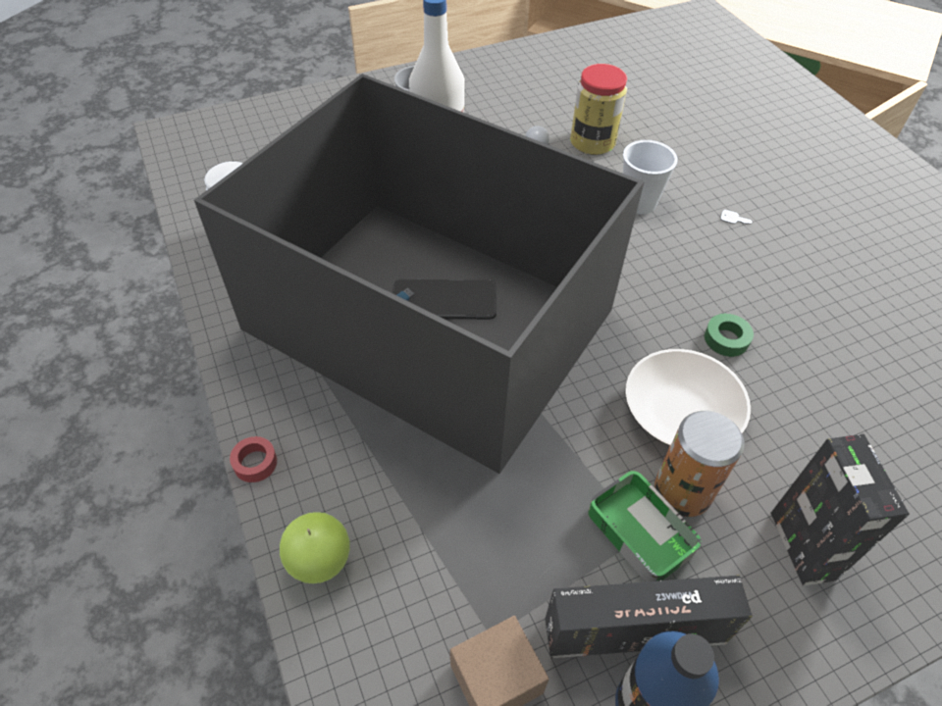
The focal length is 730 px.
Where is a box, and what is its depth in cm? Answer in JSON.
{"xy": [837, 510], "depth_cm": 68.9}
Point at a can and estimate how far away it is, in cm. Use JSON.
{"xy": [699, 462], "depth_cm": 72.3}
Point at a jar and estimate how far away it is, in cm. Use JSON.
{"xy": [599, 109], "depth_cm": 113.9}
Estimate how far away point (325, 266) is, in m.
0.74
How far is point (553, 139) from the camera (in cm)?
123.7
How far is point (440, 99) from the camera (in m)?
0.99
